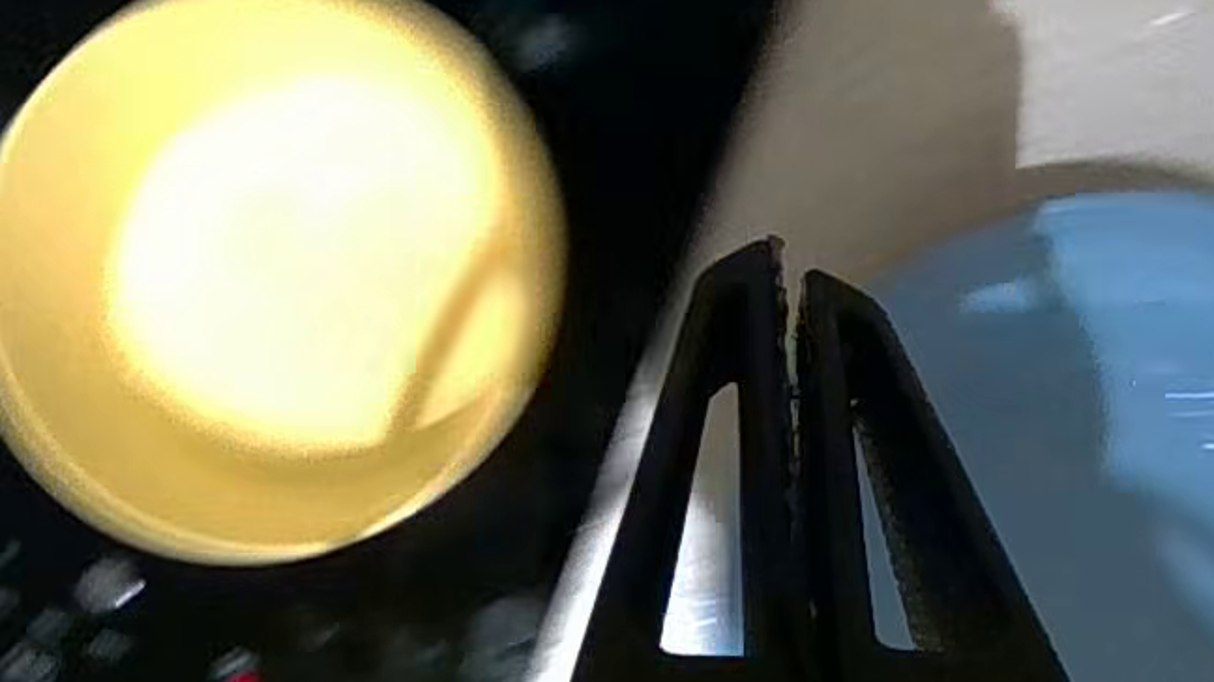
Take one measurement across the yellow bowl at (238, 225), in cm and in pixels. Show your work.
Actual size ≈ 12.6 cm
Edge pixels: (129, 6), (389, 526)
Apparent size = √((389 − 129)² + (526 − 6)²) = 581 px
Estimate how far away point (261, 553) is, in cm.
25.9
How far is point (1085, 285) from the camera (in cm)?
30.5
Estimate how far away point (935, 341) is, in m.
0.300
